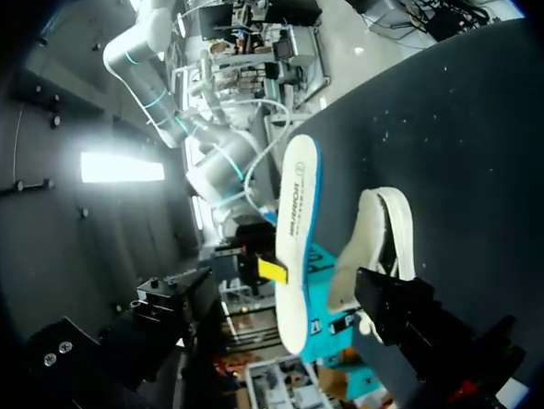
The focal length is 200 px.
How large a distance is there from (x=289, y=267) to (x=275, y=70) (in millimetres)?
2500

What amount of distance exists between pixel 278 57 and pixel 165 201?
15.368 ft

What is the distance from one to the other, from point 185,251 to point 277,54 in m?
5.555

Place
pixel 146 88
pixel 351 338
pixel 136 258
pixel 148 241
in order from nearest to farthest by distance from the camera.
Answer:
pixel 146 88
pixel 351 338
pixel 136 258
pixel 148 241

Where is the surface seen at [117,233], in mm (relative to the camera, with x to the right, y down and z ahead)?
(-2691, 490, 2572)

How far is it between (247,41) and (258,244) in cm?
254.9

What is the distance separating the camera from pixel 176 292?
6.8 cm

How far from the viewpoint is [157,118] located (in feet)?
1.725

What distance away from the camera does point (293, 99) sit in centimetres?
234.4

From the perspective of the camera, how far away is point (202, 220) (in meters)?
5.545

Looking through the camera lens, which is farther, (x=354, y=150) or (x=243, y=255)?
(x=354, y=150)

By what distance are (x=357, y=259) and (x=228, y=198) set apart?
0.291m

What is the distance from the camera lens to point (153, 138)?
3644 mm

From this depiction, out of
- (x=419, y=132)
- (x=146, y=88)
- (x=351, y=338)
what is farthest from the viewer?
(x=351, y=338)

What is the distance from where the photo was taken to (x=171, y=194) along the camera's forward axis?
4926 millimetres

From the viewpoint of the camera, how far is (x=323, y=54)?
1.489m

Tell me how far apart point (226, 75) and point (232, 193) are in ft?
12.178

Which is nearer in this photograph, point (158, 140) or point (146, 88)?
point (146, 88)

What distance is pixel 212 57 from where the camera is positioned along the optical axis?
56.27 inches

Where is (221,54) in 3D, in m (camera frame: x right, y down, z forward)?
(-0.561, -1.585, 1.564)

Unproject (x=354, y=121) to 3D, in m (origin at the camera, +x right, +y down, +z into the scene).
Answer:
(0.154, -0.158, 0.322)

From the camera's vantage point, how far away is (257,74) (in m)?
3.149

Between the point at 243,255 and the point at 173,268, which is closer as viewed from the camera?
the point at 243,255
